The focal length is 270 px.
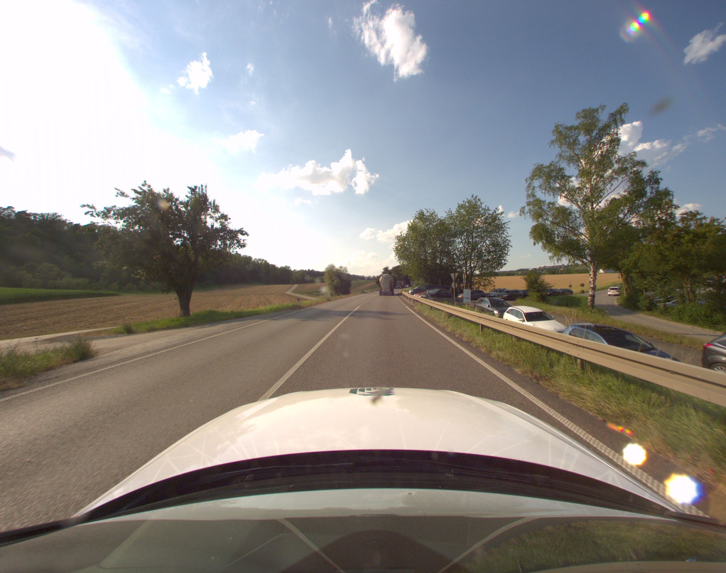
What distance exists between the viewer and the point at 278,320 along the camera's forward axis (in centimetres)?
1310

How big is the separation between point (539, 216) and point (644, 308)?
1957 cm

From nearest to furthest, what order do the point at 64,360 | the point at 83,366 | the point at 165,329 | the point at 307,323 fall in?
the point at 83,366 < the point at 64,360 < the point at 307,323 < the point at 165,329

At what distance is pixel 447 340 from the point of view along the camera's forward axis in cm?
777

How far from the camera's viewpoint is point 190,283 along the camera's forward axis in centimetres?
2327

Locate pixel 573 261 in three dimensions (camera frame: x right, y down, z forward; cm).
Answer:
(1602, -184, 2122)

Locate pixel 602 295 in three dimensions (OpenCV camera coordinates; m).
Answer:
(45.30, 2.01, 52.54)

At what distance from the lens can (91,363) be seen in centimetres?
612

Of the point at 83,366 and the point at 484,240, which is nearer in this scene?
the point at 83,366

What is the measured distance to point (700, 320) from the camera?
21.2 meters

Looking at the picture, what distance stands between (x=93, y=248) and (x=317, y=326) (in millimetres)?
22135

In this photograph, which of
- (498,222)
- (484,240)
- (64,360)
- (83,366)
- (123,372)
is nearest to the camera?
(123,372)

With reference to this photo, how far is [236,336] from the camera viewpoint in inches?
351

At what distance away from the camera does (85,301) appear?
74560 millimetres

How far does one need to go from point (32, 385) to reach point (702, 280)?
36136 millimetres

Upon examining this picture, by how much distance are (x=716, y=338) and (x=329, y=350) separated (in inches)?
514

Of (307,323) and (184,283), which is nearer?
(307,323)

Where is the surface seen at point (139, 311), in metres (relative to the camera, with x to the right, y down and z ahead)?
(-46.42, 5.30, 55.07)

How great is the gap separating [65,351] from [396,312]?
527 inches

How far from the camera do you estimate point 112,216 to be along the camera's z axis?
21010 mm

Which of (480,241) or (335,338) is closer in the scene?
(335,338)

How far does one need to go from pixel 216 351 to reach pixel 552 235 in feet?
75.7

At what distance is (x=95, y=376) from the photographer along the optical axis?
4906 millimetres
